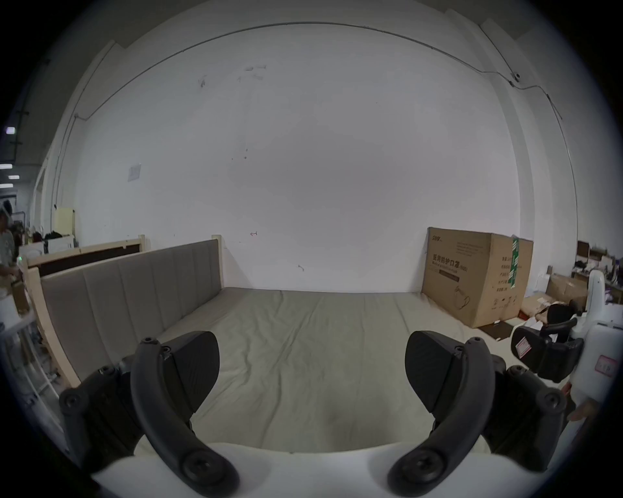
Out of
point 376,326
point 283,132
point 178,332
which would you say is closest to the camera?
point 178,332

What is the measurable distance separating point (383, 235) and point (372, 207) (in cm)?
20.3

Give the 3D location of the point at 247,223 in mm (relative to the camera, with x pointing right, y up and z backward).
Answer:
(-437, 181, -1208)

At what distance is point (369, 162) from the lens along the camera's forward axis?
1.138 m

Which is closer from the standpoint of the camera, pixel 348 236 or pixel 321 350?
pixel 321 350

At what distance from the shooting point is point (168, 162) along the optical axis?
3.757 feet

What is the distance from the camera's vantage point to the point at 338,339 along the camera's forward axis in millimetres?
695

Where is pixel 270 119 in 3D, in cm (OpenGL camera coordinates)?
(-29.7, 95.0, -110.4)

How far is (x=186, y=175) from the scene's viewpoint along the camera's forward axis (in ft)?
3.812

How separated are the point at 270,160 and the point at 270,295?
0.904m

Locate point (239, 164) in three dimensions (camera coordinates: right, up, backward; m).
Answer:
(-0.511, 0.606, -1.152)

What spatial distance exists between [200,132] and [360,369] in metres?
1.811

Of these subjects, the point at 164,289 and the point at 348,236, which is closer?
the point at 164,289

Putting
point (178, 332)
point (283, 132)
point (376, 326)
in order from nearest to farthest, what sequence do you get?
1. point (178, 332)
2. point (376, 326)
3. point (283, 132)

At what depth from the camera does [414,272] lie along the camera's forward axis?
48.50 inches

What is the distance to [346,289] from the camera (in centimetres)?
125.4

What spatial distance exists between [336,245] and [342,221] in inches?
6.66

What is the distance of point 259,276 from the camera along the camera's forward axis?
1.255 metres

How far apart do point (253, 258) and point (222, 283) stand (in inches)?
12.50

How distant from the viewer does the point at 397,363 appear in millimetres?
522

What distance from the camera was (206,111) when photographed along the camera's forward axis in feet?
3.577

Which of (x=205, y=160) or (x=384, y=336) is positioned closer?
(x=384, y=336)

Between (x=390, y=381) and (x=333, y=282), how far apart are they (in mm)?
831
